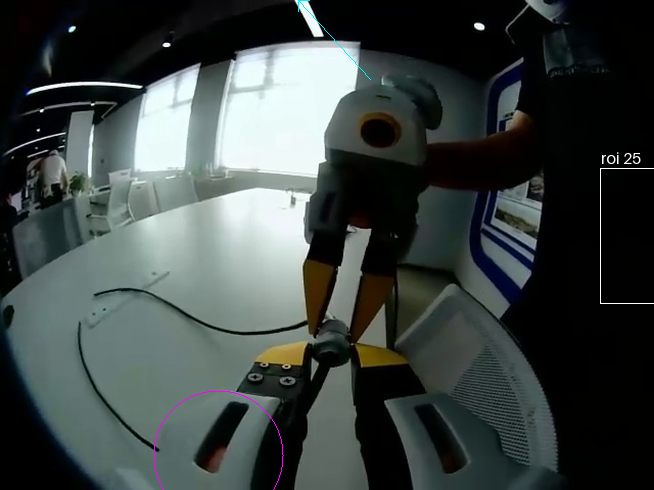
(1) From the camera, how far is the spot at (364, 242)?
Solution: roughly 0.92 m
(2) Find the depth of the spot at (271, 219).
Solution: roughly 1.06 m
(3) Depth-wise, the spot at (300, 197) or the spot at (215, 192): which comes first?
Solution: the spot at (300, 197)
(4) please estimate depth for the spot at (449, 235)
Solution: roughly 2.19 m
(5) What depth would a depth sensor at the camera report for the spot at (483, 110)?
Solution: roughly 1.54 m
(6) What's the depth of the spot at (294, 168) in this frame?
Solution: roughly 2.42 m
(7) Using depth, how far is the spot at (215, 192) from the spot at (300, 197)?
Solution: roughly 1.26 m
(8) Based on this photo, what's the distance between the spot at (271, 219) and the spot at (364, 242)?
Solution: roughly 0.48 m
